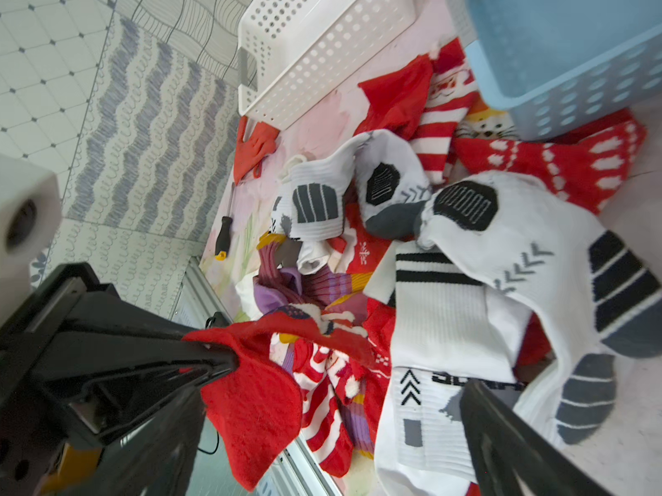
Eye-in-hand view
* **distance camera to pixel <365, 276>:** 0.334 m
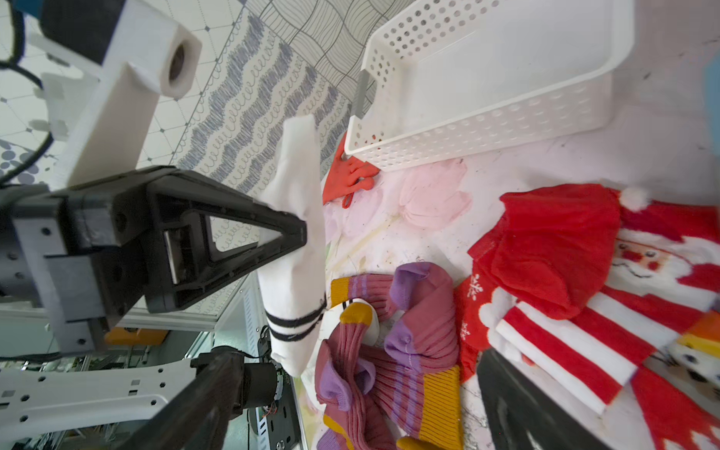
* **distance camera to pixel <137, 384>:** 0.328 m
